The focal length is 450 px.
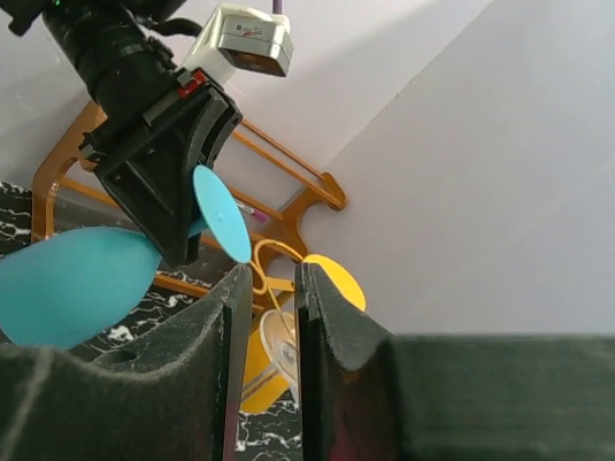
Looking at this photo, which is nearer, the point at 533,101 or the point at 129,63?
the point at 129,63

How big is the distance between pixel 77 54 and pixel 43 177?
481 millimetres

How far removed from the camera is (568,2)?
30.19 inches

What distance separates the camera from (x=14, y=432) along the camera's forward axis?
0.03m

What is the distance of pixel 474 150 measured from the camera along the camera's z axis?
808 millimetres

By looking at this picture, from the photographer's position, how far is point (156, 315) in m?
0.74

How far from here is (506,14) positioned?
0.83 m

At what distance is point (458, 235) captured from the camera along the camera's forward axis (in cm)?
79.1

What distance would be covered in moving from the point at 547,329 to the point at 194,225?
58.4cm

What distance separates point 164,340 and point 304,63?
785 millimetres

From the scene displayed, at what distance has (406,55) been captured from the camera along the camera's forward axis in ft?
2.86

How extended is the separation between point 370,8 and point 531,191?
409 mm

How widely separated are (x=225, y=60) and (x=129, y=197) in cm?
11.4

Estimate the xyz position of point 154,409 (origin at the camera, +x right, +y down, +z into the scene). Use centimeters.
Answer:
(-1.9, 2.2, 5.5)

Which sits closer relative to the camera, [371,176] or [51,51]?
[51,51]

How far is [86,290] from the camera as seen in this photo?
0.979 ft

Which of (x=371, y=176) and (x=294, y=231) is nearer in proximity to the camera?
(x=371, y=176)

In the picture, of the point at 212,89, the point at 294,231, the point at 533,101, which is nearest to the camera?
the point at 212,89

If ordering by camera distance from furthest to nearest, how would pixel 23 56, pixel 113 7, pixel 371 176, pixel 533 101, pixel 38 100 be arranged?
pixel 371 176 > pixel 533 101 > pixel 38 100 > pixel 23 56 > pixel 113 7

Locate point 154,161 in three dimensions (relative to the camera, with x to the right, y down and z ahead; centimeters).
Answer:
(-10.3, -4.7, 30.2)

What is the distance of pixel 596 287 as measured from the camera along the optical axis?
0.65 metres

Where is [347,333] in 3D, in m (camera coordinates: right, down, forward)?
(0.007, 0.019, 0.085)

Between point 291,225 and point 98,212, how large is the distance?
400 mm
